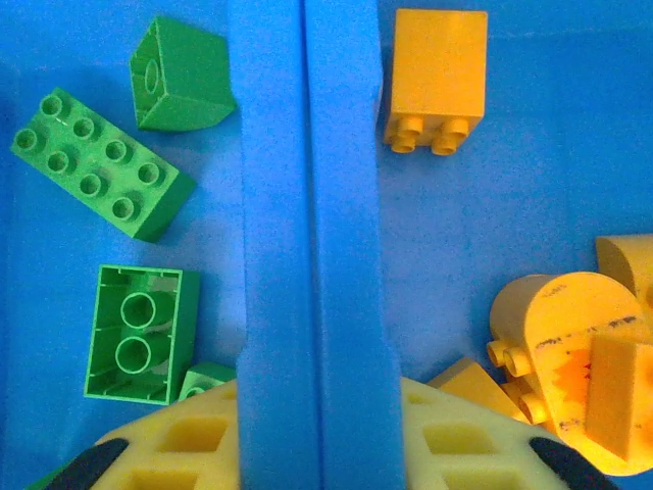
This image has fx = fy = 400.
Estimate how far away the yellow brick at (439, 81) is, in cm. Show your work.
Physical span ≈ 3.1 cm
Opposite edges: (392, 78), (484, 85)
Span in pixels = √((484 - 392)² + (85 - 78)²) = 92 px
Depth = focal length · physical span / span in pixels = 400 · 3.1 / 92 = 13.5 cm
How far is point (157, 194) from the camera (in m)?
0.153
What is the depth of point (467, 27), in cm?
13.5
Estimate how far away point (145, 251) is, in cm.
16.9
